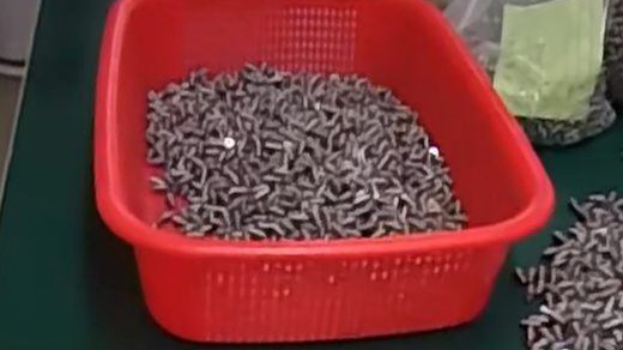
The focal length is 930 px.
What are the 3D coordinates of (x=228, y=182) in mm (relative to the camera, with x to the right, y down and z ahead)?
(-45, 4, 497)

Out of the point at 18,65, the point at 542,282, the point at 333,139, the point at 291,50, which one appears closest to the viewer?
the point at 542,282

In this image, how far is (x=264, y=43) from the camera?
591 millimetres

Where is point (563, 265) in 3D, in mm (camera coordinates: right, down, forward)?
(129, 46, 477)

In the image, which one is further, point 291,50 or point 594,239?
point 291,50

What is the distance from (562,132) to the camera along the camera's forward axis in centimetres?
56.6

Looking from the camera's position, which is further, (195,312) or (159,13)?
(159,13)

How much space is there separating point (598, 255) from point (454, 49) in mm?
133

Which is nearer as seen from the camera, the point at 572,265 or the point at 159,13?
the point at 572,265

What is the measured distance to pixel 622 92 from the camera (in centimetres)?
60.2

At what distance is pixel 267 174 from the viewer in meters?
0.489

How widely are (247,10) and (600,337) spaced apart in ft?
0.961

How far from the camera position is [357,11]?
1.931 ft

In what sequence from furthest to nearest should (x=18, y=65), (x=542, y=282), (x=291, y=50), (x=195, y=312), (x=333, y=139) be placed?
1. (x=18, y=65)
2. (x=291, y=50)
3. (x=333, y=139)
4. (x=542, y=282)
5. (x=195, y=312)

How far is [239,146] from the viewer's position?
51.6 centimetres

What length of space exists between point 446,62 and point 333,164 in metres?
0.090

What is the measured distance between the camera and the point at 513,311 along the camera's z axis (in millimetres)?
451

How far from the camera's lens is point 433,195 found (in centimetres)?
49.4

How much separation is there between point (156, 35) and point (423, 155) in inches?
7.16

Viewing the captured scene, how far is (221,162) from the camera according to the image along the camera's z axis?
51.3 cm

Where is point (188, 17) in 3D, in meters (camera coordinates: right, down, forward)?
(-0.077, -0.099, 0.579)

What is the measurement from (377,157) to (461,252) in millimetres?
135

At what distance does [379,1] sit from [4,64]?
5.103ft
